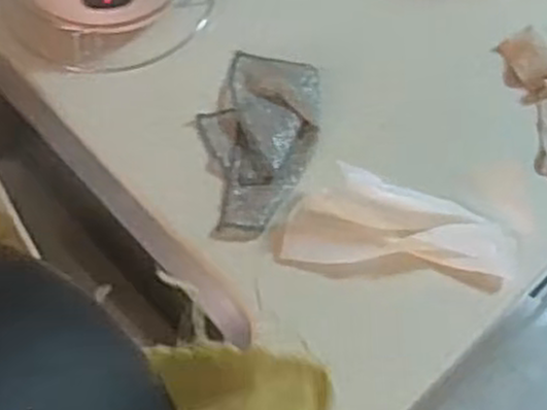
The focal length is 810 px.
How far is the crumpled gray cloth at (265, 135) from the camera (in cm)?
69.0
